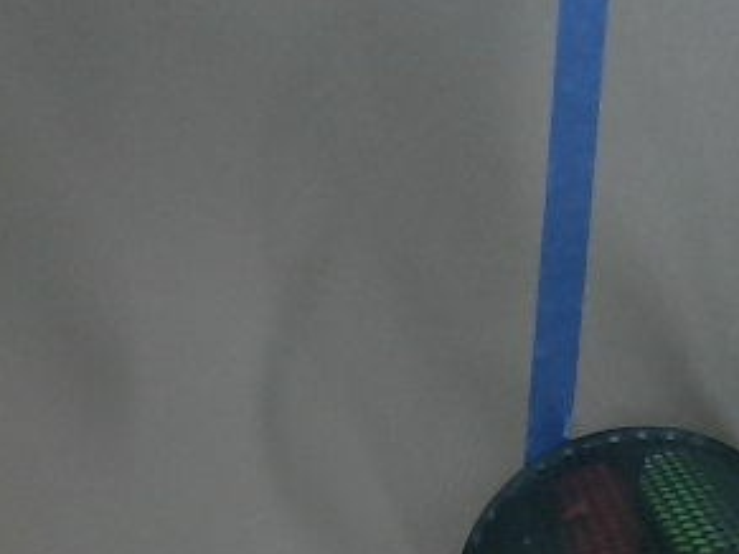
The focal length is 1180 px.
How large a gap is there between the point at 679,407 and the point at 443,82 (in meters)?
0.086

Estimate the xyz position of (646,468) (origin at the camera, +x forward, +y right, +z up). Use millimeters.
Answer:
(225, 54, -37)

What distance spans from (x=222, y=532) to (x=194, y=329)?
1.77 inches

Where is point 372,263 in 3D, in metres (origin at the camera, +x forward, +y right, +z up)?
(0.253, 0.001, 0.003)

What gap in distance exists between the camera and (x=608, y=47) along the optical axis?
0.245 metres

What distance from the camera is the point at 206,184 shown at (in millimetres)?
253

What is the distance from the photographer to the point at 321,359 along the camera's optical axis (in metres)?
0.256

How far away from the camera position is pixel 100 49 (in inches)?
9.93

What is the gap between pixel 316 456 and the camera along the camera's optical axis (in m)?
0.258

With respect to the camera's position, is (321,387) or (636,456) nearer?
(636,456)

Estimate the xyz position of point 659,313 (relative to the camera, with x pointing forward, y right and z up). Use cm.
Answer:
(25.0, 6.2, -0.8)

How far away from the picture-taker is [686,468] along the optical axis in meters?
0.224

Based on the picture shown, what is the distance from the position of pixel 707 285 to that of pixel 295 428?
0.309 ft

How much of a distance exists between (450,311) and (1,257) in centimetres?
9.3

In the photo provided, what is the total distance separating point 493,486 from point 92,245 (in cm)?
9.8

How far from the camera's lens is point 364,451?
25.7 centimetres

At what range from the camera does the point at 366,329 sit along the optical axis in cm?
25.4

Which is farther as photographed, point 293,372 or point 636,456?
point 293,372

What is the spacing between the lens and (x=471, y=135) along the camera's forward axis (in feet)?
0.816

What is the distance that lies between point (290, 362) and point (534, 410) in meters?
0.053
